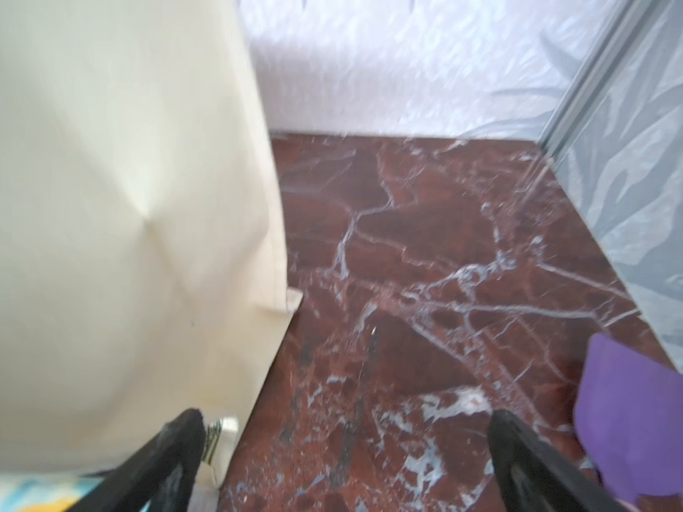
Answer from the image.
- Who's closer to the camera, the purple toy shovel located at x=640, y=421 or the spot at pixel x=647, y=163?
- the purple toy shovel located at x=640, y=421
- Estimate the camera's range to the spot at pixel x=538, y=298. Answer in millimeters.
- 268 mm
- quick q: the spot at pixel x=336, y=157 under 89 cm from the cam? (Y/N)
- Y
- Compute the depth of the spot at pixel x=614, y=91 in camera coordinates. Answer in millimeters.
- 354 mm
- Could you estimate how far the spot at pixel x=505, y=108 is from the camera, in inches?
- 16.4 in
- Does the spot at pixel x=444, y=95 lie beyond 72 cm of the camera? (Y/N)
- N
